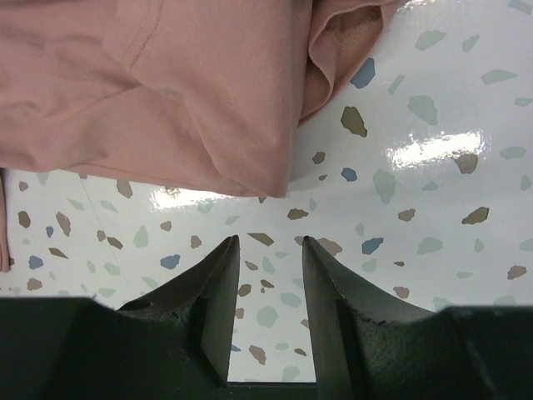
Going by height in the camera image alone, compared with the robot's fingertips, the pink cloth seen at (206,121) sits higher.
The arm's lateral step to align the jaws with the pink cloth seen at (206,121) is 0.033 m to the left.
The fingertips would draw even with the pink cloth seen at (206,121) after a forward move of 0.057 m.
